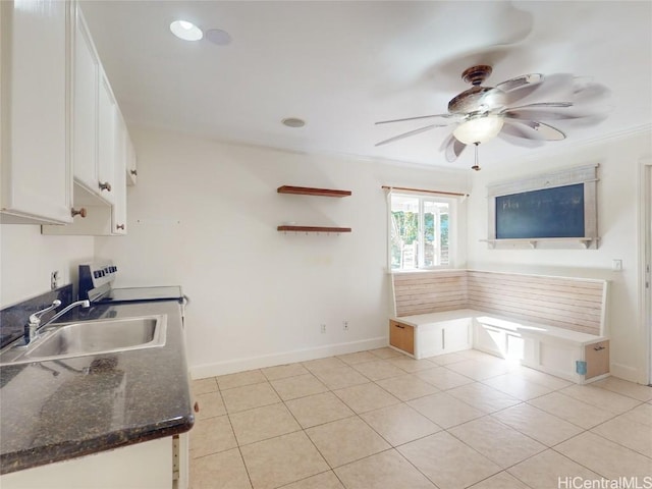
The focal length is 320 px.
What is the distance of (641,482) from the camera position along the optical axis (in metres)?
1.84

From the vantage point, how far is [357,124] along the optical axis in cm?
302

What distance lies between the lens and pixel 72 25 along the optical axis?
1.11 metres

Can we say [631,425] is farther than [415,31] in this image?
Yes

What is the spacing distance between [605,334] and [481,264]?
5.43 feet

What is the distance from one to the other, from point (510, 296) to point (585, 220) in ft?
3.97

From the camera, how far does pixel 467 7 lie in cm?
156

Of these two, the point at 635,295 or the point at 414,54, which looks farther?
the point at 635,295

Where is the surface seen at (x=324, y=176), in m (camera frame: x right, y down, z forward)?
(-0.02, -0.83, 3.93)

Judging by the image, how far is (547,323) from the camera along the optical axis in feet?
12.2

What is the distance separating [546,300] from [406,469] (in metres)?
2.81

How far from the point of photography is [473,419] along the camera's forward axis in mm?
2512

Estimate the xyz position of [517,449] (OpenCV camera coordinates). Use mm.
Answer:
(1275, 1370, 2141)

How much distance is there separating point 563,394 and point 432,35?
3.18m

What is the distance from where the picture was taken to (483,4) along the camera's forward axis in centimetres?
154

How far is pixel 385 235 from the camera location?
4.32 metres

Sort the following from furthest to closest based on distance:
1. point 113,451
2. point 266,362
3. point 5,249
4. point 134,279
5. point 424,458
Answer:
point 266,362 → point 134,279 → point 424,458 → point 5,249 → point 113,451

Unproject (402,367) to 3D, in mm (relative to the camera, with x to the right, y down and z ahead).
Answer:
(858, 1370, 3580)

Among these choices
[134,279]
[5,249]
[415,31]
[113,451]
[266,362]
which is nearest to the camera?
[113,451]

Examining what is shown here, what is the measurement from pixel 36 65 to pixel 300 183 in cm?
302

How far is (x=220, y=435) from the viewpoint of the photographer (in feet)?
7.63

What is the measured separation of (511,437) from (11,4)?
3178 mm

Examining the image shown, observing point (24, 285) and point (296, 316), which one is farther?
point (296, 316)
